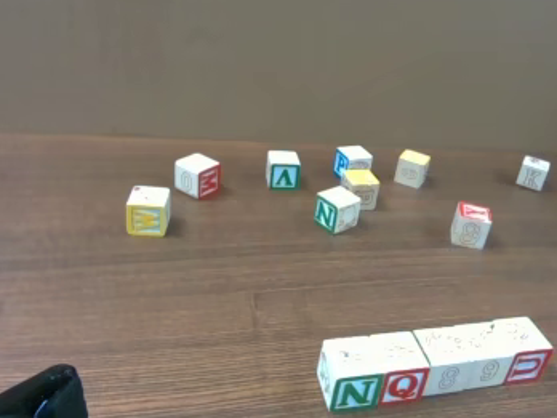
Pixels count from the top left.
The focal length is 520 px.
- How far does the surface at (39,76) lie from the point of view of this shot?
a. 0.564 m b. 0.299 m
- a.
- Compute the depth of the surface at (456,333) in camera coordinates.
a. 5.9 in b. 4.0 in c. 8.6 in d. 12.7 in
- d.
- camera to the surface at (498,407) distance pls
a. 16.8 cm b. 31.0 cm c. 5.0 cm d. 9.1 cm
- b.
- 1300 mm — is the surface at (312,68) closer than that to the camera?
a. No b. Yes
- b.
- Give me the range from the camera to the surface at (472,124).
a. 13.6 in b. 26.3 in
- b.
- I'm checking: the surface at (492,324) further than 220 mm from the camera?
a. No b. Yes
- b.
